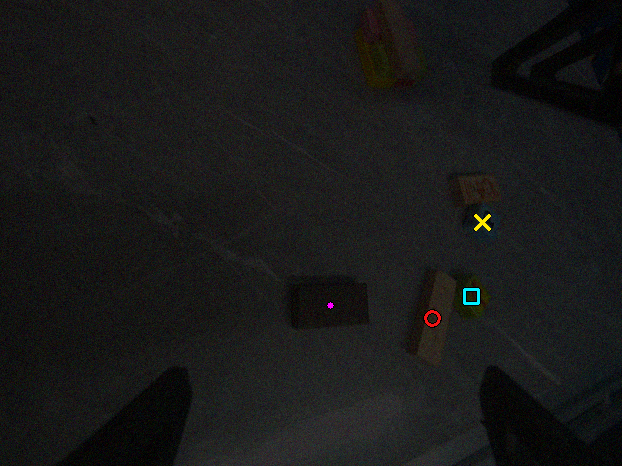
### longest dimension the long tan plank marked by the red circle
Roughly 7.5 centimetres

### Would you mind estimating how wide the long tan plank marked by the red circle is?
Roughly 3.0 centimetres

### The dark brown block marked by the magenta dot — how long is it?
Roughly 6.0 centimetres

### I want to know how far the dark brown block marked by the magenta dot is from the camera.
Roughly 23.2 centimetres

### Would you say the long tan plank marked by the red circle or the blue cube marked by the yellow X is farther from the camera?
The blue cube

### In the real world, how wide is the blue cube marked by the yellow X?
Roughly 3.7 centimetres

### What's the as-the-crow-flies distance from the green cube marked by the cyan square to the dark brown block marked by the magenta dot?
Roughly 14.2 centimetres

